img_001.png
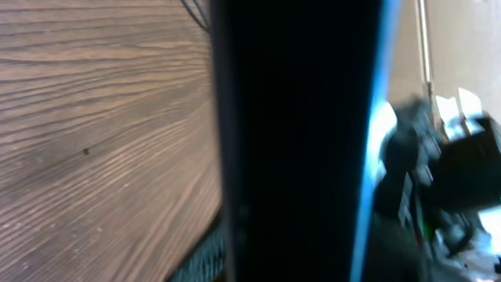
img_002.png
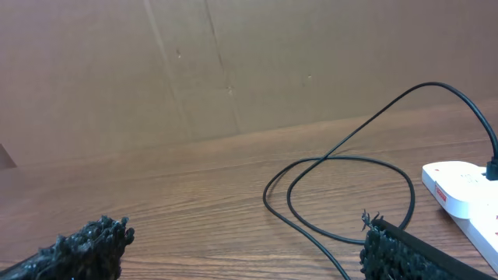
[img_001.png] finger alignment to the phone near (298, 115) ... right: 3 mm, then up: 45 mm
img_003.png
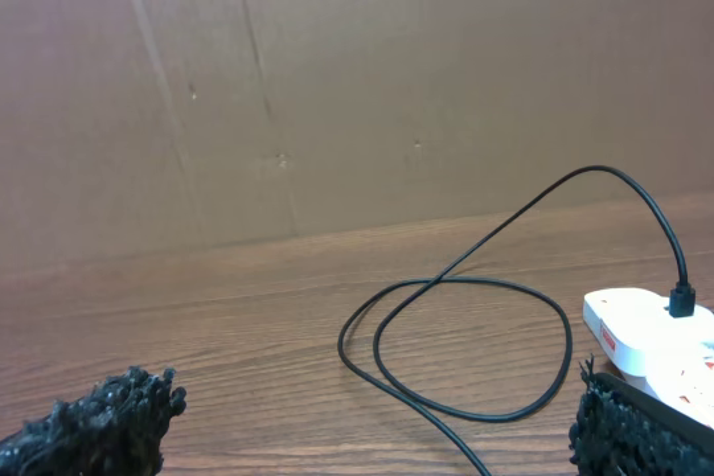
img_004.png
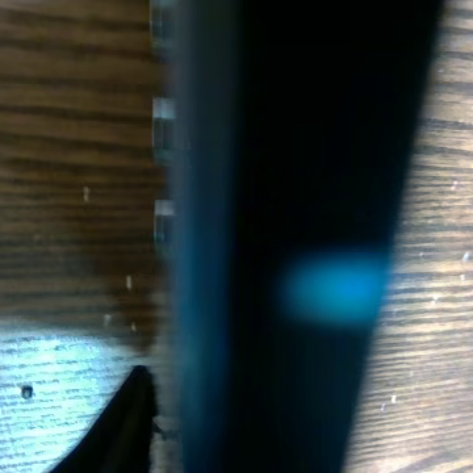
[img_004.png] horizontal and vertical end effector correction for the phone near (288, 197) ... right: 25 mm, then up: 37 mm
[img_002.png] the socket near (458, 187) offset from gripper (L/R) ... right: 221 mm
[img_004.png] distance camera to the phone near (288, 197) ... 99 mm
